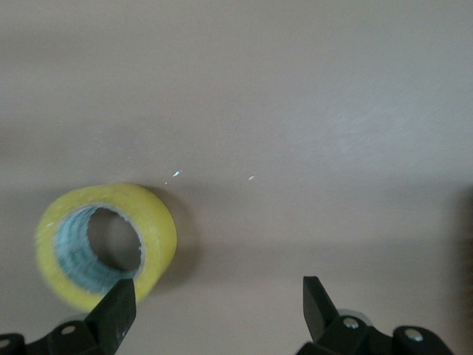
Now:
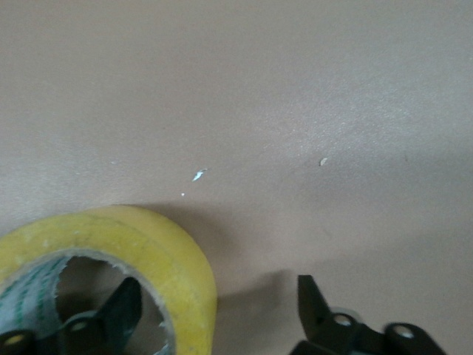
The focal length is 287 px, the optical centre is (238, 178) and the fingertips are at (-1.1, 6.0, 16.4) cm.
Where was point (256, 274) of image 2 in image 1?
[200, 237]
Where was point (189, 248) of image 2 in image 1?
[163, 214]
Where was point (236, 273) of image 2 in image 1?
[189, 234]
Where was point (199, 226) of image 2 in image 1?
[172, 203]
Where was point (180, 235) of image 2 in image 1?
[159, 206]
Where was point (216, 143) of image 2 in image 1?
[190, 156]
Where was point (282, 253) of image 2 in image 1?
[218, 227]
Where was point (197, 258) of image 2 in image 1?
[167, 220]
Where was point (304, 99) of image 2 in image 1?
[245, 139]
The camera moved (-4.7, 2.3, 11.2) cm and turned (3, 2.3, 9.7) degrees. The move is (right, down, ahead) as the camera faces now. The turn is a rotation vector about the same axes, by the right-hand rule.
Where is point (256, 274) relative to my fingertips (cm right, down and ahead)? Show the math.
Same point in image 1: (200, 237)
Lens distortion: small
Without the rotation = (200, 237) rotated by (-3, -2.3, -9.7) degrees = (200, 260)
Shift in x = 200 − 256 = -56 px
Pixels from centre = 200 − 238 = -38 px
Depth = (focal length × move right − pixels from centre × move ahead) / shift = (287 × (-4.7) − (-38) × 11.2) / (-56) = (-1348.9 − (-425.6)) / (-56) = -923.3 / (-56) = 16.5 cm
Right of the camera = (x − centre x) × depth / focal length = (256 − 238) × 16.5 / 287 = 1.0 cm
Down from the camera = (y − centre y) × depth / focal length = (274 − 178) × 16.5 / 287 = 5.5 cm
From the fingertips = (right, down, depth) − fingertips = (1.0, 5.5, 16.5) − (-1.1, 6.0, 16.4) = (2.1, -0.5, 0.1) cm
Between the fingers? maybe
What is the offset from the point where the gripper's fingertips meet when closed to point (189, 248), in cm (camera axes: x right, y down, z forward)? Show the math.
Same point in image 1: (163, 214)
Lens distortion: small
Without the rotation = (163, 214) rotated by (-3, -2.3, -9.7) degrees = (158, 243)
Shift in x = 158 − 189 = -31 px
Pixels from centre = 158 − 238 = -80 px
Depth = (focal length × move right − pixels from centre × move ahead) / shift = (287 × (-4.7) − (-80) × 11.2) / (-31) = (-1348.9 − (-896)) / (-31) = -452.9 / (-31) = 14.6 cm
Right of the camera = (x − centre x) × depth / focal length = (189 − 238) × 14.6 / 287 = -2.5 cm
Down from the camera = (y − centre y) × depth / focal length = (248 − 178) × 14.6 / 287 = 3.6 cm
From the fingertips = (right, down, depth) − fingertips = (-2.5, 3.6, 14.6) − (-1.1, 6.0, 16.4) = (-1.4, -2.4, -1.8) cm
Between the fingers? no
